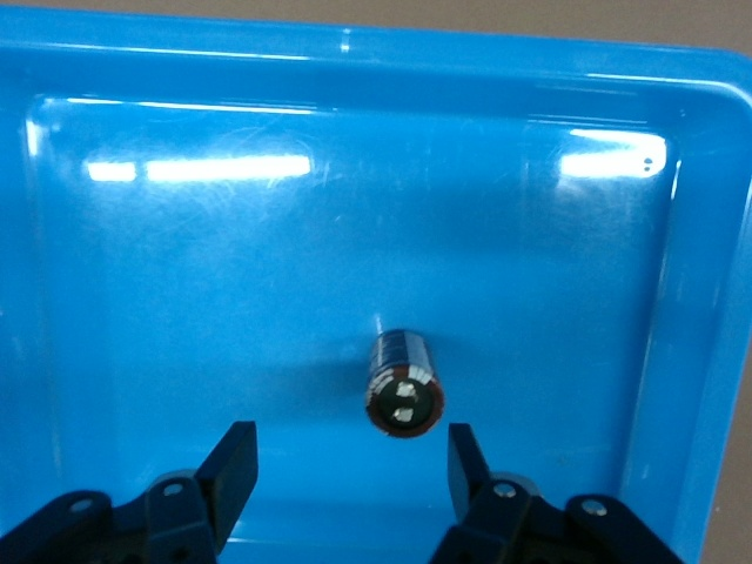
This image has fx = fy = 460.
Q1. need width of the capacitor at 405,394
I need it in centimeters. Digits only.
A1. 2.7

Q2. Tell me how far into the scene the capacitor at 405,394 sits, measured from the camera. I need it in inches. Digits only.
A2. 6.8

